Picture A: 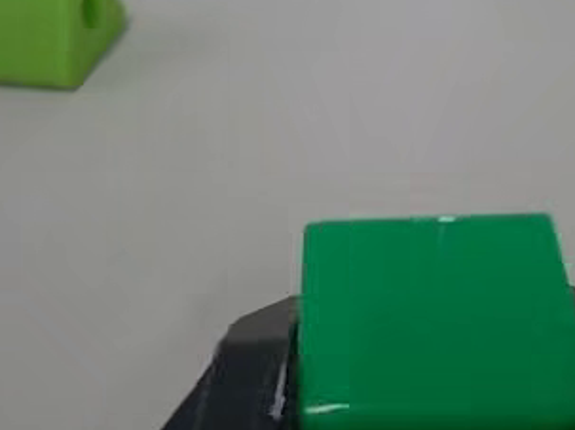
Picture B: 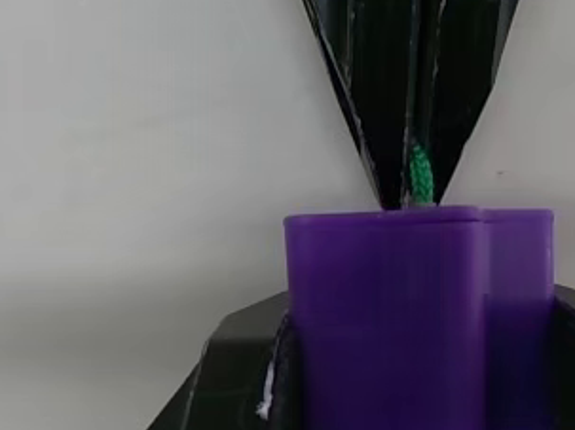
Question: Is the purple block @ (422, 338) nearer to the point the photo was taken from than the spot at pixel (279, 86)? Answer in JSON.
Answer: {"answer": true}

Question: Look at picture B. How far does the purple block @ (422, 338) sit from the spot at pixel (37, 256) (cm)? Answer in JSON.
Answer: {"answer_cm": 5.6}

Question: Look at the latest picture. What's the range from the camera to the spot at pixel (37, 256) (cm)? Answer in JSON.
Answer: {"answer_cm": 10.6}

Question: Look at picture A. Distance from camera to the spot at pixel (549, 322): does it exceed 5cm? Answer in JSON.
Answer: {"answer": true}

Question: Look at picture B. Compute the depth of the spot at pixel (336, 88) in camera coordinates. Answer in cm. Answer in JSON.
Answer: {"answer_cm": 9.5}

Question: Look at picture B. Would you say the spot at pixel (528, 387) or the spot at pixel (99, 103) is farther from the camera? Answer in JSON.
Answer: {"answer": "spot at pixel (99, 103)"}

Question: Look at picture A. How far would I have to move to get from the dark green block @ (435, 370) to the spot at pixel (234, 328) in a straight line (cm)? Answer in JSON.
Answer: {"answer_cm": 2.2}

